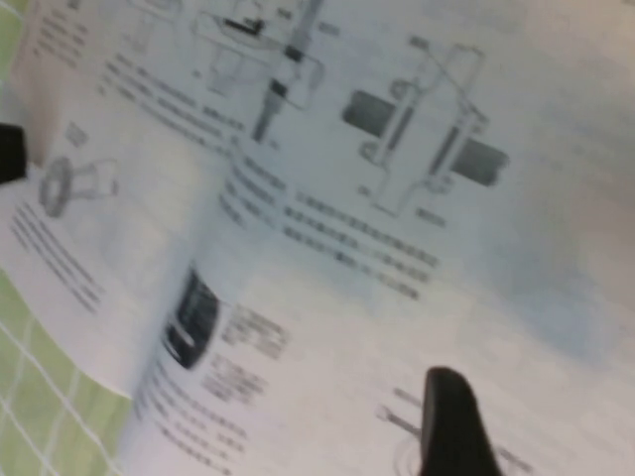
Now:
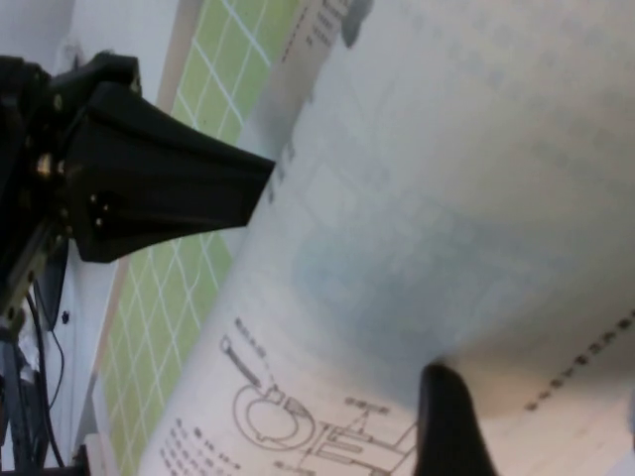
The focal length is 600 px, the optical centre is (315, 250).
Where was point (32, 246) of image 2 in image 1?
out of view
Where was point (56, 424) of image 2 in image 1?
out of view
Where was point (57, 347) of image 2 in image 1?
out of view
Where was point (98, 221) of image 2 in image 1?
out of view
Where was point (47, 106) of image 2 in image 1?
out of view
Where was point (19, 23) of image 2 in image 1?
out of view
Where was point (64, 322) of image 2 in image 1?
out of view
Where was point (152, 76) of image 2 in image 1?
out of view
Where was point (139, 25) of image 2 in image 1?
out of view
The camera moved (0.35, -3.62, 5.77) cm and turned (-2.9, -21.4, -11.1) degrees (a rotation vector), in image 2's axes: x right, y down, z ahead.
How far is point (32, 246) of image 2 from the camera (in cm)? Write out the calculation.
Match in image 1: out of view, so can't triangulate
Depth ≈ 21.4 cm
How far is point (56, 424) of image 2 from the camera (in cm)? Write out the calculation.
Match in image 1: out of view, so can't triangulate
Depth ≈ 74.5 cm
